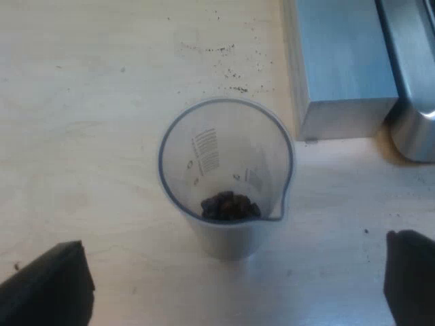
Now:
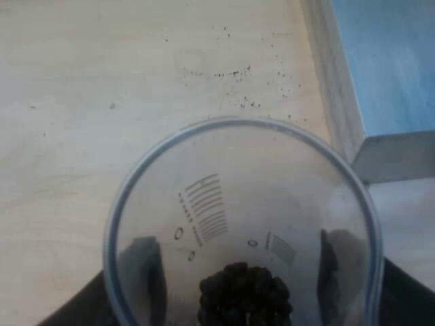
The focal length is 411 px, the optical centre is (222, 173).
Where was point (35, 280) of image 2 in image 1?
[65, 197]
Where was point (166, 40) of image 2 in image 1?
[168, 18]
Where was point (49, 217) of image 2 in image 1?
[74, 152]
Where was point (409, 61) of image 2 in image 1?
[347, 49]
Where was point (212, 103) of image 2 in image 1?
[203, 72]
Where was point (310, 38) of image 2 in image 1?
[282, 25]
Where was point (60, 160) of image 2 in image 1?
[82, 110]
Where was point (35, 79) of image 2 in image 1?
[61, 44]
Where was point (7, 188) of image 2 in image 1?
[40, 129]
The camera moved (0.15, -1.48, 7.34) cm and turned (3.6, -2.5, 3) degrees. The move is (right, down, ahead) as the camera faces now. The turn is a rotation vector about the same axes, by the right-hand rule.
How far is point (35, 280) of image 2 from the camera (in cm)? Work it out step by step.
Match in image 1: (65, 197)
Lens distortion: small
With the camera's turn undone = (65, 197) rotated by (-3.6, 2.5, -3) degrees = (86, 230)
Disparity in x = 86 - 35 = 51 px
Pixels from centre = 86 - 222 = -136 px
Depth = (focal length * move right - pixels from centre * move ahead) / disparity = (411 * 0.15 - (-136) * 7.34) / 51 = (61.65 - (-998.24)) / 51 = 1059.89 / 51 = 20.8 cm
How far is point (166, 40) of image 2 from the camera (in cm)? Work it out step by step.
Match in image 1: (168, 18)
Lens distortion: small
With the camera's turn undone = (168, 18) rotated by (-3.6, 2.5, -3) degrees = (180, 50)
Disparity in x = 180 - 166 = 14 px
Pixels from centre = 180 - 222 = -42 px
Depth = (focal length * move right - pixels from centre * move ahead) / disparity = (411 * 0.15 - (-42) * 7.34) / 14 = (61.65 - (-308.28)) / 14 = 369.93 / 14 = 26.4 cm
